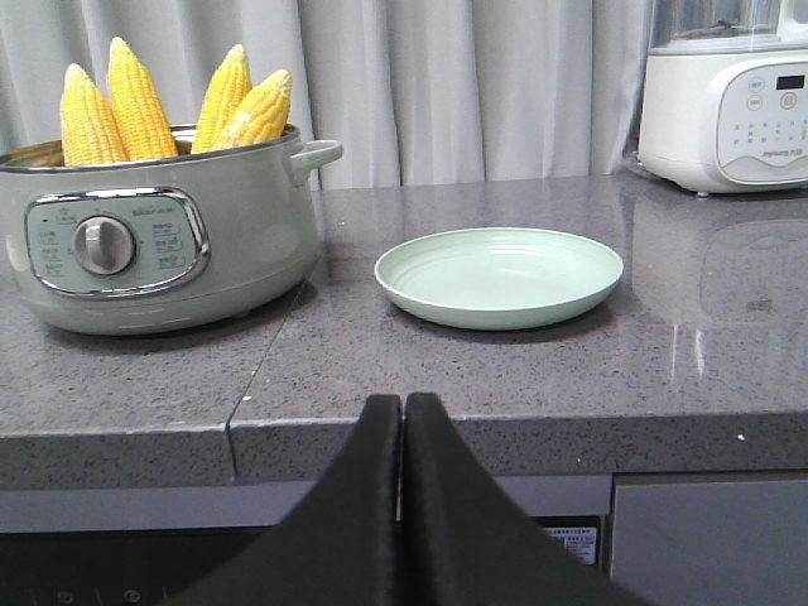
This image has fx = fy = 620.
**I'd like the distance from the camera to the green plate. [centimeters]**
Close to 52.9 cm.

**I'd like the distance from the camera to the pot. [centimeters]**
Close to 42.8 cm.

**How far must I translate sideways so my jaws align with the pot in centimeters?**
Maybe 14.5 cm left.

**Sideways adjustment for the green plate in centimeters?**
Probably 7.7 cm right.

